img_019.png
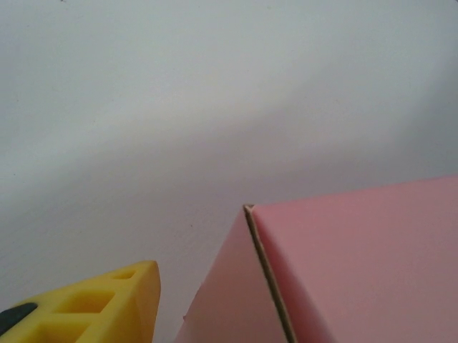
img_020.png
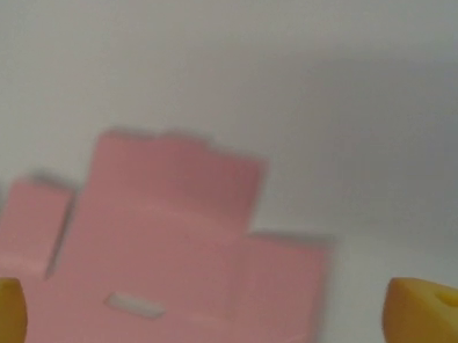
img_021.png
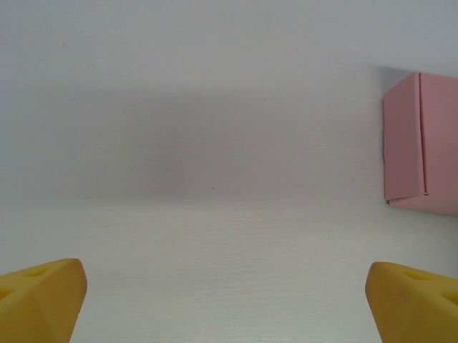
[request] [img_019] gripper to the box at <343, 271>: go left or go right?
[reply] Right.
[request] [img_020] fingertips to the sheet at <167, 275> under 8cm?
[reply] No.
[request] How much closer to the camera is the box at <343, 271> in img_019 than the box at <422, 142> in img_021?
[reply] 15.1cm.
